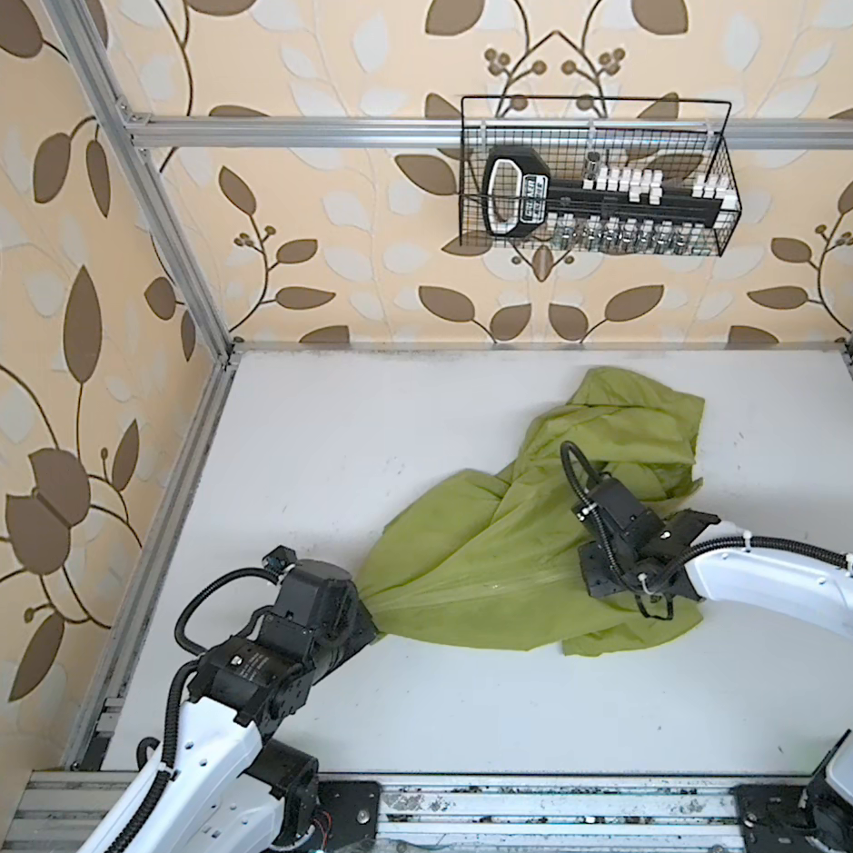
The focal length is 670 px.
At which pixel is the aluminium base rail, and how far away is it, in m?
(427, 823), 0.768 m
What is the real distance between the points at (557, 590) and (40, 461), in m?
0.654
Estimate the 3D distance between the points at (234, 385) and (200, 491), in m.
0.221
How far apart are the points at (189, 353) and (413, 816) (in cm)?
83.3
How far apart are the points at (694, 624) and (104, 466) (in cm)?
82.4
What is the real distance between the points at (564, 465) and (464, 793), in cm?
40.9
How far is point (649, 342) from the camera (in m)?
1.270
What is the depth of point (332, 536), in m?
0.970
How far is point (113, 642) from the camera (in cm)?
93.7
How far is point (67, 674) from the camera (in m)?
0.848
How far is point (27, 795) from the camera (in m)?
0.776
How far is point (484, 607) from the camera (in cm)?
87.6
